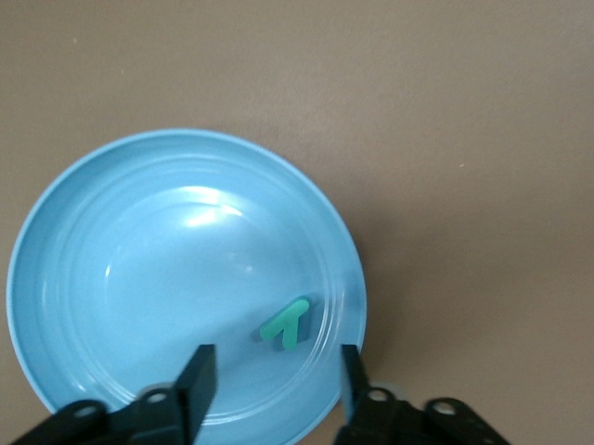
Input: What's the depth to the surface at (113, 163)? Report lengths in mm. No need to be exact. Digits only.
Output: 198
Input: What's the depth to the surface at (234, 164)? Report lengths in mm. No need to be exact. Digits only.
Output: 200
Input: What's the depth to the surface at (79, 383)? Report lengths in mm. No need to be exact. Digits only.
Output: 208
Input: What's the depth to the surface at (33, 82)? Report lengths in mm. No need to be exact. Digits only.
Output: 209
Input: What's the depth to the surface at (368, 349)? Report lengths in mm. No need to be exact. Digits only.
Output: 225
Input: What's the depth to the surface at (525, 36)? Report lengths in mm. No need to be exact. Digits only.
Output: 208
